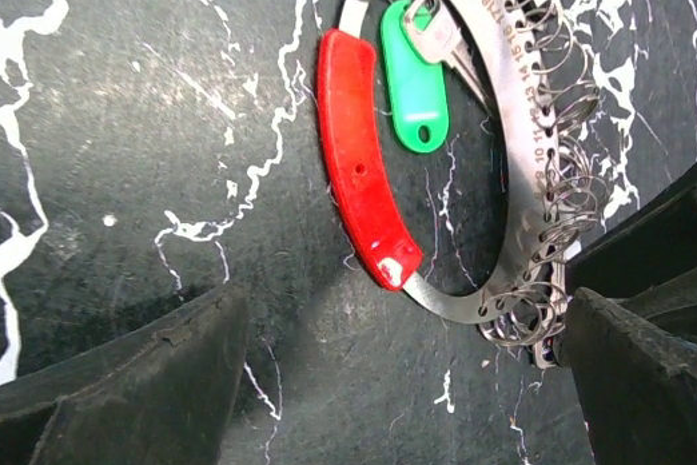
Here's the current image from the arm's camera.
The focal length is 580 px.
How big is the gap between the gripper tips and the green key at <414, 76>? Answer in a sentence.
The green key at <414, 76> is 3.0 inches away.
